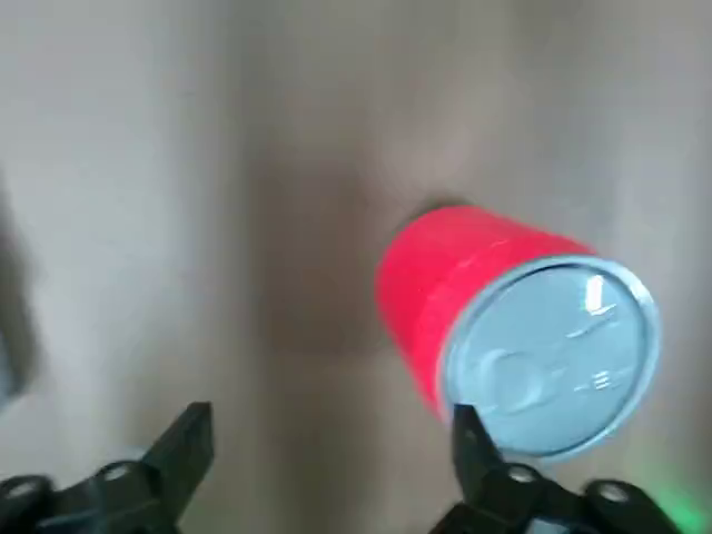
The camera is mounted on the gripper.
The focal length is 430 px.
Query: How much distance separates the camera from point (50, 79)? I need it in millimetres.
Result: About 399 mm.
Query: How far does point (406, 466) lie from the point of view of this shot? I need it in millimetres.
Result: About 567 mm.
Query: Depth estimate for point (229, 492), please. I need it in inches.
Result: About 21.4 in.
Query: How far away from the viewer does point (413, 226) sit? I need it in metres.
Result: About 0.475 m.
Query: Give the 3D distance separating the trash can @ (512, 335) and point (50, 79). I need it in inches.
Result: About 18.3 in.
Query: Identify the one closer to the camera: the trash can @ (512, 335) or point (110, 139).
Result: The trash can @ (512, 335).
